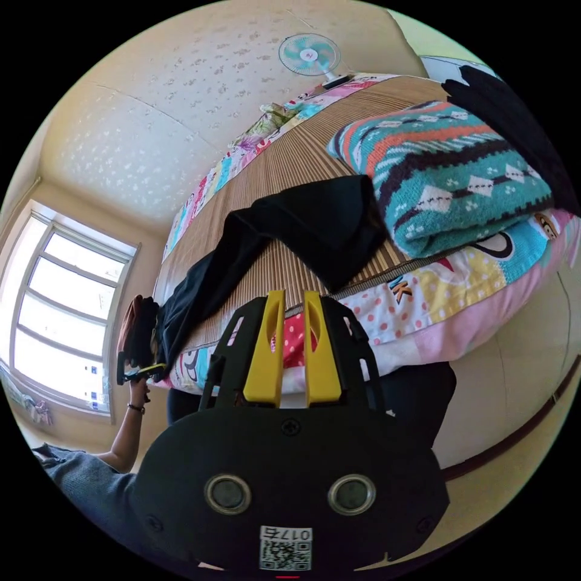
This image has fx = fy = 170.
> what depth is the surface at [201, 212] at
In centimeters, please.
86.8 cm.
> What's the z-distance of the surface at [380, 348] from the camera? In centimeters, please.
18.0 cm.
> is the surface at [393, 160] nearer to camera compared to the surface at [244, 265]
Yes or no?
Yes.
